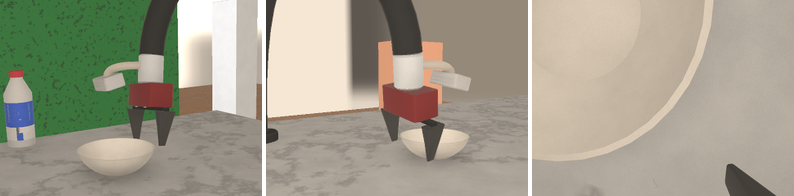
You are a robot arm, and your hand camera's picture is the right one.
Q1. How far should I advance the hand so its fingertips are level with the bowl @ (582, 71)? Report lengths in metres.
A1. 0.03 m

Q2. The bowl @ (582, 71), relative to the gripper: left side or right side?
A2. left

